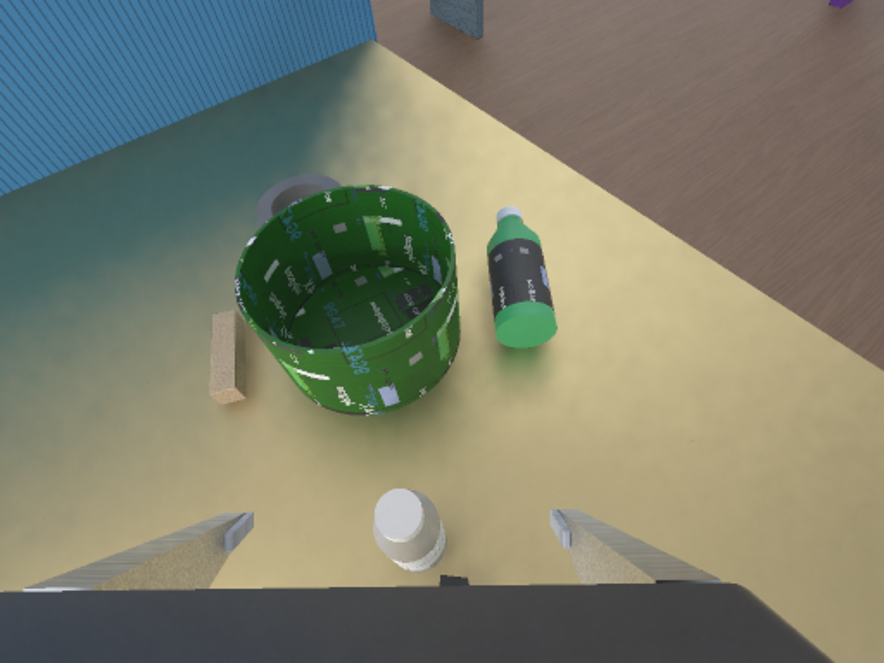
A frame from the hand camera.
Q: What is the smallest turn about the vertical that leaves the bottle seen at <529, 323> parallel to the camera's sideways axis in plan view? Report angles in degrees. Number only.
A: 89
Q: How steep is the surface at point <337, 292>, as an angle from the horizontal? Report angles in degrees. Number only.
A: 0
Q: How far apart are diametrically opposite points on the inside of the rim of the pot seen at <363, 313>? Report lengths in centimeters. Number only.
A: 18.4
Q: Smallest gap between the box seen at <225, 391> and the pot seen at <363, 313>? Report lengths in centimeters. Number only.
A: 4.2
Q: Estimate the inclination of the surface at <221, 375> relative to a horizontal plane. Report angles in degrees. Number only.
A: 0
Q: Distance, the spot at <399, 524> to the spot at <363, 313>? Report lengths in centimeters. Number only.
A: 27.0
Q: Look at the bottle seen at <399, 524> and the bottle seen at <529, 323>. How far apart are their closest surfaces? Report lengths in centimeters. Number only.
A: 17.3
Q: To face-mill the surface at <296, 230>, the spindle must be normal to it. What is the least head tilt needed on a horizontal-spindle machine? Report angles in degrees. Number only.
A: 0
